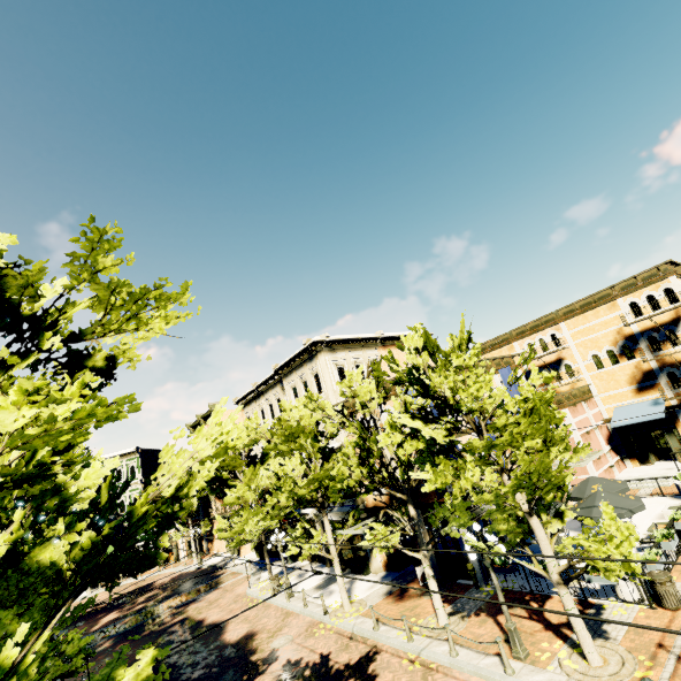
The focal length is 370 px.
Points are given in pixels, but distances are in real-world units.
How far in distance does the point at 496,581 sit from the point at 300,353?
56.5 ft

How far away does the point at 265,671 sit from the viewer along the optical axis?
47.6ft

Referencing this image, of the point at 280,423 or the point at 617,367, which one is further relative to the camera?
the point at 617,367

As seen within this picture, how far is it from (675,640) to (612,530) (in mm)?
3440

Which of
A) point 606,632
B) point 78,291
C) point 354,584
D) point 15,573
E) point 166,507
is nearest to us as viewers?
point 78,291

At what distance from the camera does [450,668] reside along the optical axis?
1147 cm

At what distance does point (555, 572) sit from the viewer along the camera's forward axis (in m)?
10.1

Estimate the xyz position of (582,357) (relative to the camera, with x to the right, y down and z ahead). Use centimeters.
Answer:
(1802, 131, 2723)

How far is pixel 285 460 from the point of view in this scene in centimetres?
1786

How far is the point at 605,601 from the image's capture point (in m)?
12.3

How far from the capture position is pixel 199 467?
23.9 metres

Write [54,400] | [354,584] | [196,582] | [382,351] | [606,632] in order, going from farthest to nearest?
1. [196,582]
2. [382,351]
3. [354,584]
4. [606,632]
5. [54,400]

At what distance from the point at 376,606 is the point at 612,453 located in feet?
63.9

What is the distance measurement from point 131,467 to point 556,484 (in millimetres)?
50978

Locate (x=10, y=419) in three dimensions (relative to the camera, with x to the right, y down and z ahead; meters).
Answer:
(-2.03, 0.49, 2.29)

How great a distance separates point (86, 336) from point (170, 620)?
27.6 m

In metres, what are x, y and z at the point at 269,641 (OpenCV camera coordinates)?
(-3.23, 13.81, 16.93)

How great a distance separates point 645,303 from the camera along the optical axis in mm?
24128

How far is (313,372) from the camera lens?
82.8 ft

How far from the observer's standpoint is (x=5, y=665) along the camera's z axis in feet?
10.0

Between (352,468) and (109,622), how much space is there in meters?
26.9

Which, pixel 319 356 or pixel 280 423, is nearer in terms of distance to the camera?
pixel 280 423

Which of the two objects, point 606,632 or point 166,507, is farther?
point 606,632
